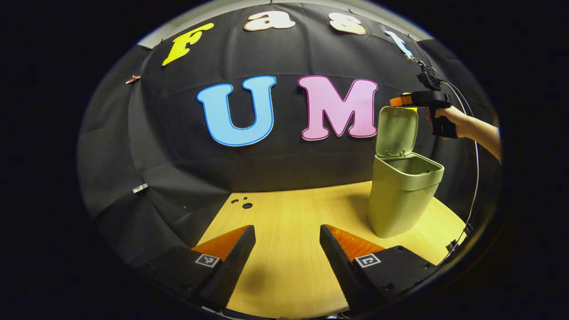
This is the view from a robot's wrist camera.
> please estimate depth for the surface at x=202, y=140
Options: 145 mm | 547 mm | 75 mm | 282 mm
547 mm
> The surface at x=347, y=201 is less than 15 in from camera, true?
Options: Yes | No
No
